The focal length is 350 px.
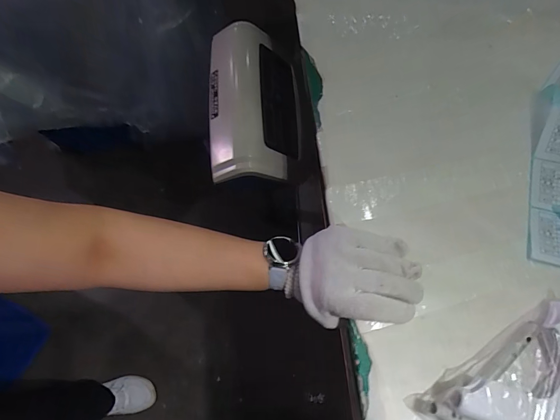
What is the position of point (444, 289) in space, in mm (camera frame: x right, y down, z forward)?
(170, 82, 359)

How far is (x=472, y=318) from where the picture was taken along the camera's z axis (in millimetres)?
352

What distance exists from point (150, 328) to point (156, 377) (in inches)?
5.69

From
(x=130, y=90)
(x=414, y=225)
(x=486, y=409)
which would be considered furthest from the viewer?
(x=130, y=90)

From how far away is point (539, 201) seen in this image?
0.39 metres

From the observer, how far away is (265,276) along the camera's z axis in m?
0.39

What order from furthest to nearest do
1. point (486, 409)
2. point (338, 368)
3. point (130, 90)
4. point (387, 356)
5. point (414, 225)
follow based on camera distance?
point (338, 368) > point (130, 90) > point (414, 225) > point (387, 356) > point (486, 409)

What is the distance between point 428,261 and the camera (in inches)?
14.43

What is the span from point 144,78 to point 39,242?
2.069 ft

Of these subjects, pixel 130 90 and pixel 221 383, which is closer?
pixel 130 90

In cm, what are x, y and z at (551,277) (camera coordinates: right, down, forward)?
(28.1, 7.1, 36.2)

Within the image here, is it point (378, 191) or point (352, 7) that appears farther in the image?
point (352, 7)

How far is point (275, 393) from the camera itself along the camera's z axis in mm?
1032

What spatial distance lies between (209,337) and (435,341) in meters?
0.87

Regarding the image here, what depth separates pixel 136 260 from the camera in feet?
1.11

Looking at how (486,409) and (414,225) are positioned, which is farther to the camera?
(414,225)

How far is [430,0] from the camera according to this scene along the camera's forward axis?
1.606ft

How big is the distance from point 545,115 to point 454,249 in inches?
7.52

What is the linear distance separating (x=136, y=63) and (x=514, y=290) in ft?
2.62

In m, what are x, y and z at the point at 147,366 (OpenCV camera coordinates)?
(-0.401, 0.477, 1.059)

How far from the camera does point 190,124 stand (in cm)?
91.3

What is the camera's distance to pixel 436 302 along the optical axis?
0.36 m

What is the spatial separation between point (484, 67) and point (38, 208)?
51.0 cm
